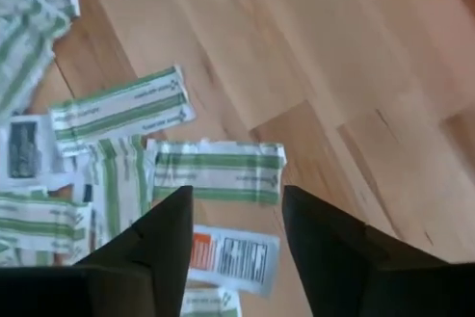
Width of the white-and-green strip at <140, 108> greater than 1.3 centimetres? Return JSON.
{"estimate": true}
What is the maximum extent of the white-and-green strip at <140, 108>? In centimeters, please. Roughly is fine. Return JSON.
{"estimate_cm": 9}
Camera distance of the white-and-green strip at <140, 108>? In centimeters, please. Roughly is fine. Return JSON.
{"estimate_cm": 19}
